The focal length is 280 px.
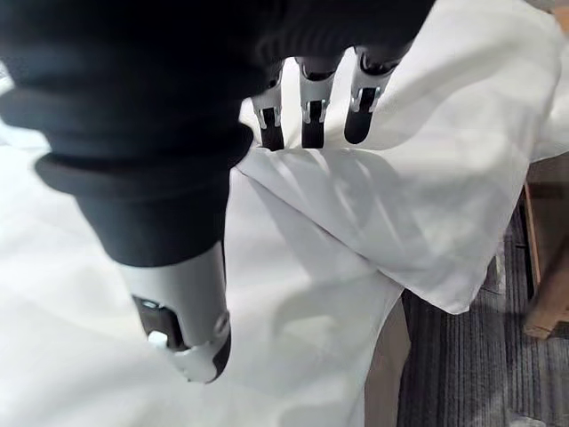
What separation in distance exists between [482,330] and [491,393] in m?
0.130

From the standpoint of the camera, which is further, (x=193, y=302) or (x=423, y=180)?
(x=423, y=180)

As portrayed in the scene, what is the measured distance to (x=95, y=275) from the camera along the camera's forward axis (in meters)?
0.172

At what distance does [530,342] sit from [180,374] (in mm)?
809

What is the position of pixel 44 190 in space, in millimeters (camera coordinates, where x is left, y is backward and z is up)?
(161, -200, 26)

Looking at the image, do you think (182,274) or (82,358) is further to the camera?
(82,358)

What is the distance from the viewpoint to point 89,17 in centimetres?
4.0

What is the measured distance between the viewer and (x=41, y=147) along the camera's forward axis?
21.7 cm

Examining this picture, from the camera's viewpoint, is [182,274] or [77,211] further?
[77,211]

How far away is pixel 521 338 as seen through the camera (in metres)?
0.630

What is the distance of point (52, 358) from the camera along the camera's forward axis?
5.87 inches

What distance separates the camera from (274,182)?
16.6 cm

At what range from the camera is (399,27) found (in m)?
0.072

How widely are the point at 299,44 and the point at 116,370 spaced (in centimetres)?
16.5

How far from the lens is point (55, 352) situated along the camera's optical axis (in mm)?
151

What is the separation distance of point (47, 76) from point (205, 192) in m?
0.033

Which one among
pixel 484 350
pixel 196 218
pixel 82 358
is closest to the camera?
pixel 196 218

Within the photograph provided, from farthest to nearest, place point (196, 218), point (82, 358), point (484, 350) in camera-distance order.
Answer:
point (484, 350)
point (82, 358)
point (196, 218)

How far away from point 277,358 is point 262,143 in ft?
0.415

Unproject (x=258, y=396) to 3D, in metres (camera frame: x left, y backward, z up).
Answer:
(0.007, -0.146, -0.087)

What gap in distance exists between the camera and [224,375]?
0.484 ft

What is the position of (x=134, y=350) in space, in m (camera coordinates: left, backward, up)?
(0.073, -0.151, -0.066)

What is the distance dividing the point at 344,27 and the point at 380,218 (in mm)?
119
